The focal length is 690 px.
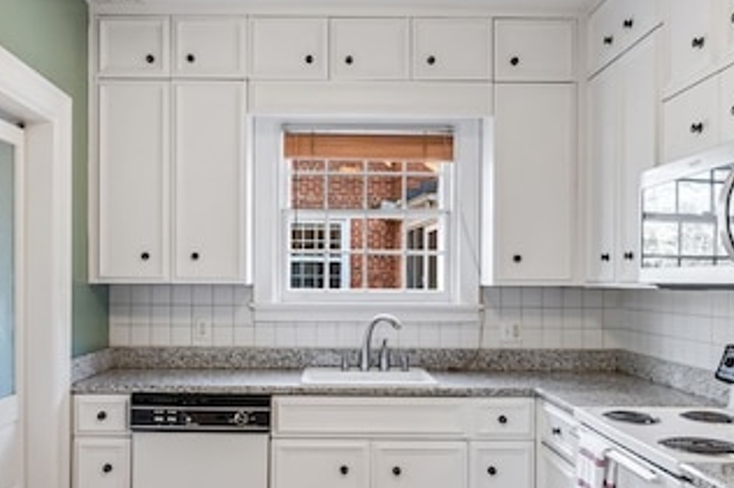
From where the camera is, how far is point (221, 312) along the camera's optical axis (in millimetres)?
3554

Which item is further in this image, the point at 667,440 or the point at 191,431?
the point at 191,431

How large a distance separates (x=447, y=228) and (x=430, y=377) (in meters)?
0.86

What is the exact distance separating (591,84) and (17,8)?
2527 mm

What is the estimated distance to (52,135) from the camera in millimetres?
2898

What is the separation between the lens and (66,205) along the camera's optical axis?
2968 millimetres

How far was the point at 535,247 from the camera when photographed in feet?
11.3

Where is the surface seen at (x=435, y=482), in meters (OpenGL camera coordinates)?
(0.30, -1.06, -3.00)

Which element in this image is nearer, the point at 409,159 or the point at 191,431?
the point at 191,431

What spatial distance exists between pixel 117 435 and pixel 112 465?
14cm

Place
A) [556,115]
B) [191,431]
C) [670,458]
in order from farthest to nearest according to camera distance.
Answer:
[556,115]
[191,431]
[670,458]

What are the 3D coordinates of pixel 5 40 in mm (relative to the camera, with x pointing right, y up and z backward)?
(-1308, 729, -2470)

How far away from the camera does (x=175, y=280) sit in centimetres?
334

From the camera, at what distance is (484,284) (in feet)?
11.7

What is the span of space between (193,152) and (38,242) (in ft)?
2.82

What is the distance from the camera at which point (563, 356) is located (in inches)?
142

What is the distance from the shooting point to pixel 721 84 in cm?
230

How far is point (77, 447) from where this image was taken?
2.93 meters

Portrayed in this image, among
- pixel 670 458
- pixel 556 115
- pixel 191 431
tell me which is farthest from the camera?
pixel 556 115

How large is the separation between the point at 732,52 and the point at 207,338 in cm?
261

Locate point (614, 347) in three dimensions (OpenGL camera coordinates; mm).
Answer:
(1293, -551, -3643)

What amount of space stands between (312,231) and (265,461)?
1.29m

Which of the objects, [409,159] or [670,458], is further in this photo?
[409,159]
